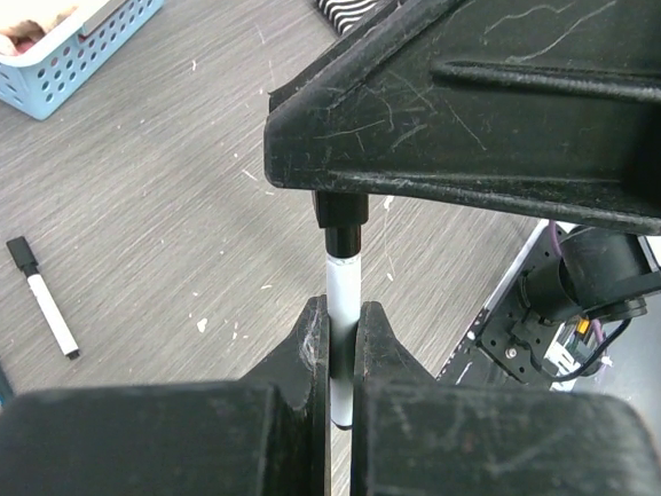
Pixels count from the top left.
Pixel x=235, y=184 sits 17 in from the camera.
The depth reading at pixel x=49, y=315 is 13 in.
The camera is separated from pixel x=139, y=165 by 16 in.
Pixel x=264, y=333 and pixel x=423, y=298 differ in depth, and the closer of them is pixel x=264, y=333.
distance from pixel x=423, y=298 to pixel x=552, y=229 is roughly 8 in
